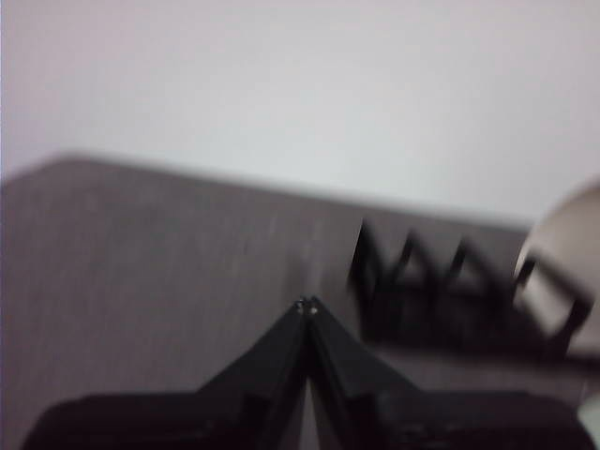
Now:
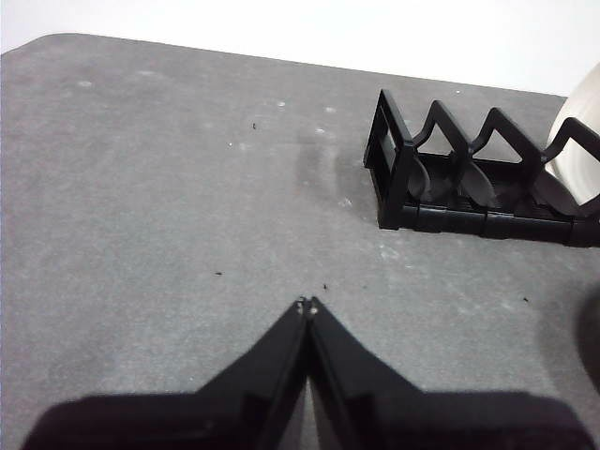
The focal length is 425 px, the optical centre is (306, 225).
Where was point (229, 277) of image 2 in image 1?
hidden
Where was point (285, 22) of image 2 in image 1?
[278, 156]
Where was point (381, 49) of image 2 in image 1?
[362, 182]
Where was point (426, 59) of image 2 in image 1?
[402, 193]
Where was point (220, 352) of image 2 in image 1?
out of view
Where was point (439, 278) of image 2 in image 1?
hidden
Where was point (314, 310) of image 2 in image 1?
on the gripper
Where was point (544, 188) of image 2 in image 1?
[512, 316]
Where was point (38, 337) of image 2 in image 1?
out of view
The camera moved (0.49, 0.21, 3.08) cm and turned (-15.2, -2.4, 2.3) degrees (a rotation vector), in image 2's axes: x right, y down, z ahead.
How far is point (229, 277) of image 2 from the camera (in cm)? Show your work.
Same point in image 1: hidden, so can't triangulate
Estimated depth ≈ 28.3 cm
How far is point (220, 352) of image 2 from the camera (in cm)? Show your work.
Same point in image 1: out of view, so can't triangulate
Estimated depth ≈ 23.6 cm
